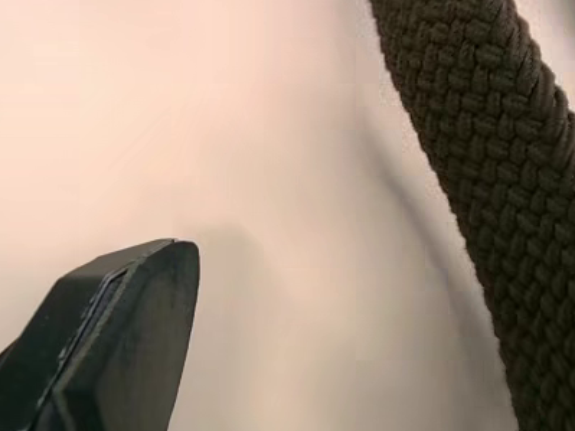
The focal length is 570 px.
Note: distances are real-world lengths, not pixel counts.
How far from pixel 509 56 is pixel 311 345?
0.06m

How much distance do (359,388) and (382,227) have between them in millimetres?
31

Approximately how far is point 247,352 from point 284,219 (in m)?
0.03

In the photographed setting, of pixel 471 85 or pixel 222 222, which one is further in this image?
pixel 222 222

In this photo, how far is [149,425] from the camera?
0.07 m

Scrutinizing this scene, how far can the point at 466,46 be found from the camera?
0.255 feet

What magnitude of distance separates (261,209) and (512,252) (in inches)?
2.15

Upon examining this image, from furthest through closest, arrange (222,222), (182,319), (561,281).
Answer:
(222,222) > (182,319) > (561,281)

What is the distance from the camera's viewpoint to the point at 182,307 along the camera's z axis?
0.290ft

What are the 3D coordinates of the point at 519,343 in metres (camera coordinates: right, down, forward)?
(0.031, 0.017, 0.072)

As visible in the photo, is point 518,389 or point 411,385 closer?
point 518,389

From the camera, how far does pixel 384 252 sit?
0.354 feet

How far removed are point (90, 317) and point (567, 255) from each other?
0.189 feet

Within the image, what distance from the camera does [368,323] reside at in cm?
10.3

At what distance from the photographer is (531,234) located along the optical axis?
0.231 ft

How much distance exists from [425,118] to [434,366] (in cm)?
4.4

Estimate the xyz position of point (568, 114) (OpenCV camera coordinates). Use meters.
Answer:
(0.037, -0.013, 0.071)

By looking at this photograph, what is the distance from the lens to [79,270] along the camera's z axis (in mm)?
75

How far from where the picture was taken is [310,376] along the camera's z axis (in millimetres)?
99

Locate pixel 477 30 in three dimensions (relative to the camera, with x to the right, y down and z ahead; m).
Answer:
(0.026, -0.026, 0.077)

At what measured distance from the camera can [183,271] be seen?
90mm

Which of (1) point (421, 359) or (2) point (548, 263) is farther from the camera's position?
(1) point (421, 359)

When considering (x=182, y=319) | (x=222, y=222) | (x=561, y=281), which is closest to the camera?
(x=561, y=281)
